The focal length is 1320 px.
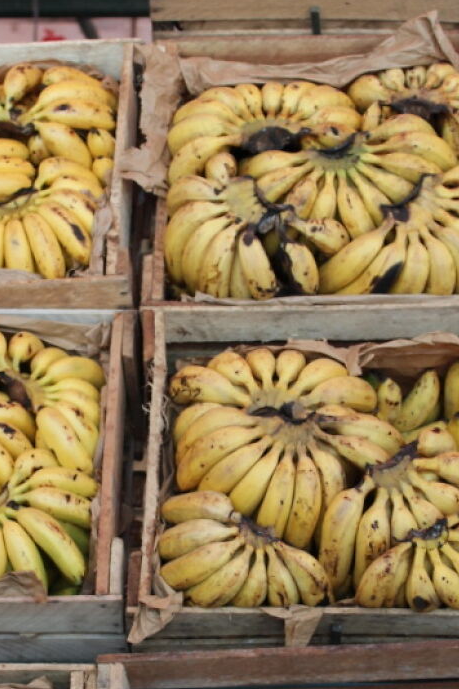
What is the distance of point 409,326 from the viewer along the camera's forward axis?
354cm

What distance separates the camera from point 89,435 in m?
3.46

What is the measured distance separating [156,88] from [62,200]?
49 centimetres

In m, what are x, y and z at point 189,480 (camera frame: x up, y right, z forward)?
(-0.34, -0.10, 3.26)

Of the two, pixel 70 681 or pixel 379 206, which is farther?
pixel 379 206

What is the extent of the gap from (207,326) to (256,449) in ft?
1.64

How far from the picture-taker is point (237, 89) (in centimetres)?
404

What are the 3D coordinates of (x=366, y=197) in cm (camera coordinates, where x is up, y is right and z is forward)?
(40, 38, 370)

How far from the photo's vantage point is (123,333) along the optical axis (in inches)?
143

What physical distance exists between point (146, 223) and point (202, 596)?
153 centimetres

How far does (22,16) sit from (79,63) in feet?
7.52

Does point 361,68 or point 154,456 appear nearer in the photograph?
point 154,456

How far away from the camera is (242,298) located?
143 inches

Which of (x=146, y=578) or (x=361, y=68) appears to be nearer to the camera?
(x=146, y=578)

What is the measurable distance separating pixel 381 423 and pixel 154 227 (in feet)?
3.33

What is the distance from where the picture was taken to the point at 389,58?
404cm

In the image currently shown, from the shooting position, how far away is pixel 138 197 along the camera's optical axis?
4.13m

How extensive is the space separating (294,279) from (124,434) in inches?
25.4

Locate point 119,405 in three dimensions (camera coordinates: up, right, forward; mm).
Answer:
(-164, -295, 3531)

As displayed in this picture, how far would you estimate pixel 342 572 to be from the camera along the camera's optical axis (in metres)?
3.10

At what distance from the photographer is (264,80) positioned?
410 centimetres
